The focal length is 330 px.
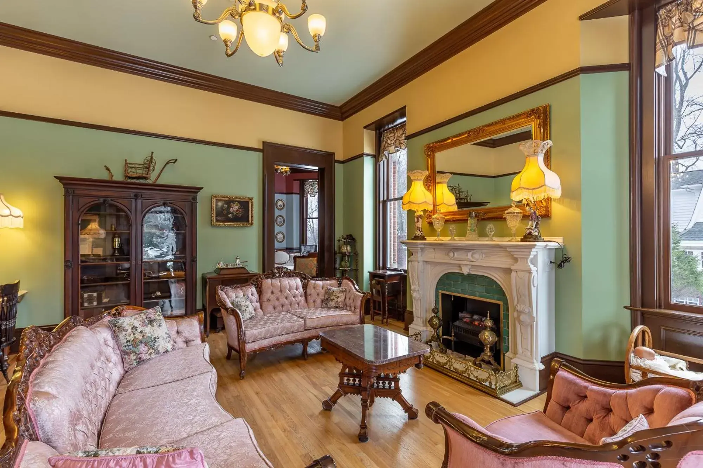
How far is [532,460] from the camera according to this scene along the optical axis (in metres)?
1.07

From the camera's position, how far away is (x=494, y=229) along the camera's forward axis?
3.70 metres

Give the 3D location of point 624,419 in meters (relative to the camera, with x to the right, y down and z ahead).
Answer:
(1.23, 0.84, 1.47)

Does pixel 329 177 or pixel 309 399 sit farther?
pixel 329 177

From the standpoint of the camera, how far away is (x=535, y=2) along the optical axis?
10.6 feet

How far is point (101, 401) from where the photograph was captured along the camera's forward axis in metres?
1.86

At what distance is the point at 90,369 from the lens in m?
1.86

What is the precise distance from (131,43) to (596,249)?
578 cm

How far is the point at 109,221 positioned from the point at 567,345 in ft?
17.8

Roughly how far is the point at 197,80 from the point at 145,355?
13.6ft

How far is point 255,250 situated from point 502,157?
3.94m

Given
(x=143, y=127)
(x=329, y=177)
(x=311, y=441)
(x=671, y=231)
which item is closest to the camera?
(x=311, y=441)

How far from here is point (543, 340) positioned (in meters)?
3.07

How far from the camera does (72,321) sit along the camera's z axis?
2.17m

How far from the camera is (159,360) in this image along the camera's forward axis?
2598 millimetres

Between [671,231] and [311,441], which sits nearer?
[311,441]

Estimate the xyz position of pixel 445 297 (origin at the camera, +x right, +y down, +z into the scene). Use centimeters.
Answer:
(119, 80, 411)

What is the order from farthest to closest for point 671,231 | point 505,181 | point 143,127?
point 143,127 → point 505,181 → point 671,231

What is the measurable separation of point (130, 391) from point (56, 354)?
62cm

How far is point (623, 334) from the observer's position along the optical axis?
113 inches

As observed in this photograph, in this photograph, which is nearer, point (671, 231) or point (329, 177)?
point (671, 231)

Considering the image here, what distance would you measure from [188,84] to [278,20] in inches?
131

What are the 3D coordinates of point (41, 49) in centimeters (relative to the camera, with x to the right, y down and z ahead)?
(-383, -228, 402)
